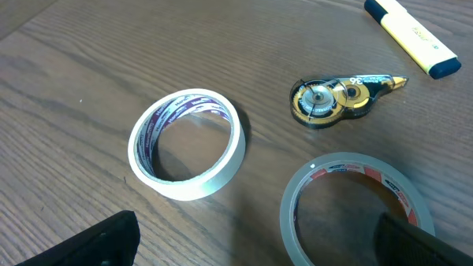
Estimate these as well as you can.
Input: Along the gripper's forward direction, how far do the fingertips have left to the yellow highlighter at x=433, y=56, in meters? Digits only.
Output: 0.153
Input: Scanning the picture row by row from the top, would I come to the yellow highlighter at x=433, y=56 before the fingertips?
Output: yes
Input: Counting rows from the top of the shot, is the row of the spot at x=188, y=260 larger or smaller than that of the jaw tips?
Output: larger
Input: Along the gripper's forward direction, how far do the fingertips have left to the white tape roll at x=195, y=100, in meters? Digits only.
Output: 0.146
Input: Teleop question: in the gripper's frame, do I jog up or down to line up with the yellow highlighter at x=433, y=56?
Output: up
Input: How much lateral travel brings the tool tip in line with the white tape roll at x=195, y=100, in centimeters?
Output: left 5.2
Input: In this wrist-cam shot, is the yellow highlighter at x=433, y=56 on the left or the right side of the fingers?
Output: right
